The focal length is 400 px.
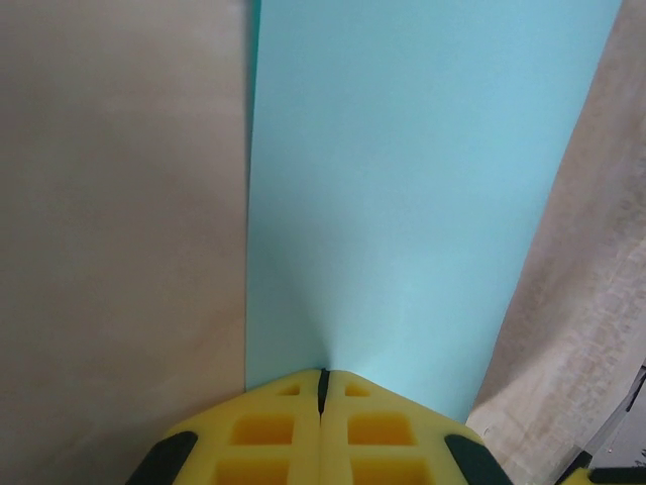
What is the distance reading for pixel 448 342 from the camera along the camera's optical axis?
4.73 inches

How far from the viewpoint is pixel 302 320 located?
76mm

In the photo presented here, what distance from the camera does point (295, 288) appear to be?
0.072 metres

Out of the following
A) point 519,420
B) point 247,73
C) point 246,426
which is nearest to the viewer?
point 247,73

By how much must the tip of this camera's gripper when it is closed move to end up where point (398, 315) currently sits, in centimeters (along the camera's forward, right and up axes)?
(0.4, 1.9, 1.7)

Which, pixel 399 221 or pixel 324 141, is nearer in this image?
pixel 324 141

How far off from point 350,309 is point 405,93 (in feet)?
0.145

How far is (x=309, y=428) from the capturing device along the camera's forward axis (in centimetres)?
6.5

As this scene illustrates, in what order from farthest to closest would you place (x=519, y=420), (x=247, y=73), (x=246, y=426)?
(x=519, y=420) → (x=246, y=426) → (x=247, y=73)

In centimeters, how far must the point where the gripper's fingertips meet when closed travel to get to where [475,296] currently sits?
5.7

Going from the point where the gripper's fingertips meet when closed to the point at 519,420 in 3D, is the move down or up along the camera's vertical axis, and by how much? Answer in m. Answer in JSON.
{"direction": "down", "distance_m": 0.060}

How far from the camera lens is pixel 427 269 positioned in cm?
10.0

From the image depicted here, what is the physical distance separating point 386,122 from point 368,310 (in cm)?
4.1

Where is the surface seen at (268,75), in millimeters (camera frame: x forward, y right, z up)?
(52, -6, 23)

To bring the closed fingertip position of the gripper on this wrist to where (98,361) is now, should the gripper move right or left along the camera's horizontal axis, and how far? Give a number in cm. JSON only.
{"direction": "left", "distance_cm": 2.9}

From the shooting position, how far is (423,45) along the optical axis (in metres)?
0.070

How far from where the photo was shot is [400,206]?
8.5cm

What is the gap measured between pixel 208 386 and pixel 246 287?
0.018 m

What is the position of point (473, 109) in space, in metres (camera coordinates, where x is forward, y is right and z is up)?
(0.085, 0.034, 0.029)

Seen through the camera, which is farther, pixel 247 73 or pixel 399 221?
pixel 399 221

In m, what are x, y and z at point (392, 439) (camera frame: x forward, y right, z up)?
(0.072, 0.014, -0.035)

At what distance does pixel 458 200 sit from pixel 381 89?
3.9cm

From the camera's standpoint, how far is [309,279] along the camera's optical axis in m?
0.074

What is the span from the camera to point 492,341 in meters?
0.140

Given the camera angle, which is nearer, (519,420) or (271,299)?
(271,299)

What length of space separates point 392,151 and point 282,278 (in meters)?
0.032
